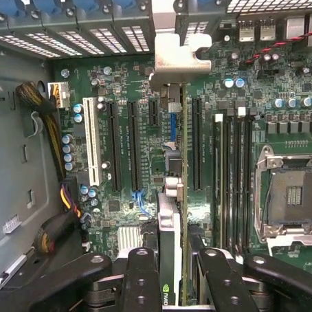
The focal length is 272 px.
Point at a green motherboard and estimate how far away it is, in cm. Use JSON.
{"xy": [277, 99], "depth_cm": 24.9}
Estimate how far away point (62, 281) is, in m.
0.09
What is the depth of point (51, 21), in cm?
15.0
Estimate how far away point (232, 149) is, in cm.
26.2
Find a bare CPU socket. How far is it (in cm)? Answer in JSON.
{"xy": [294, 196], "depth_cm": 26.7}
